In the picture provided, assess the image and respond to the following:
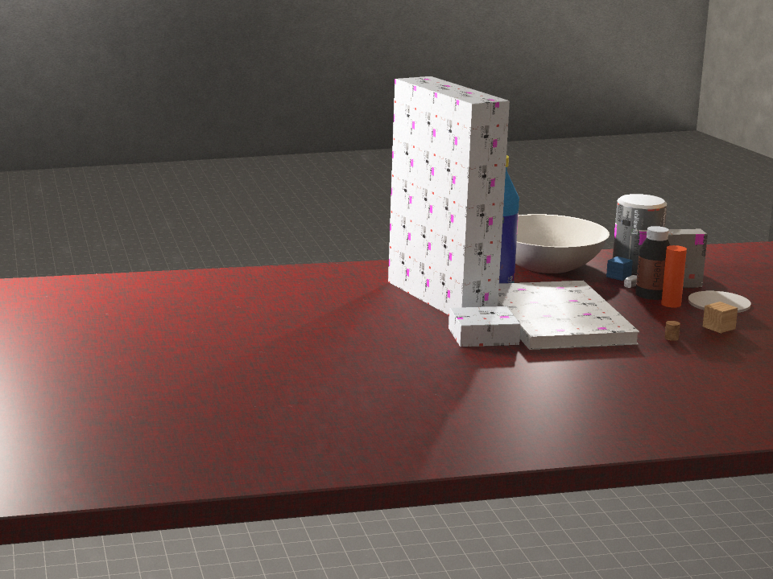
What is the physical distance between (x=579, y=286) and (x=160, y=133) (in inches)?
142.28

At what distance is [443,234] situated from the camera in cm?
200.0

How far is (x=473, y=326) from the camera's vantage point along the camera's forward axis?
1894 mm

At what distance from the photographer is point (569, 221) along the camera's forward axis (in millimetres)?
2308

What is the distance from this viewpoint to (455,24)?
5.804 meters

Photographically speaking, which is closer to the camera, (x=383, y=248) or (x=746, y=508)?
(x=746, y=508)

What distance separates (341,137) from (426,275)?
3.765 m

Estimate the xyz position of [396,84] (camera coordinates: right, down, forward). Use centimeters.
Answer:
(1.4, -28.5, 205.3)

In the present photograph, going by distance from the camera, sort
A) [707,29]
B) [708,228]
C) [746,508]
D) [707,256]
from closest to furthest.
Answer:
[707,256], [746,508], [708,228], [707,29]

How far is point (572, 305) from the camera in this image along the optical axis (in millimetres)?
2016

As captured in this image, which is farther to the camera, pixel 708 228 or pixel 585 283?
pixel 708 228

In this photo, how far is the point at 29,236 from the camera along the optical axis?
14.929 feet

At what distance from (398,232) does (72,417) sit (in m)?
0.627

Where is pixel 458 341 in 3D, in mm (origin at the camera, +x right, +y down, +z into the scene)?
(93, 67, 1907)

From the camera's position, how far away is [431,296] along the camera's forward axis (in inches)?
80.68

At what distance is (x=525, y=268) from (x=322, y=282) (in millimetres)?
318

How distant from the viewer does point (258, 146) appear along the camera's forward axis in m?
5.648
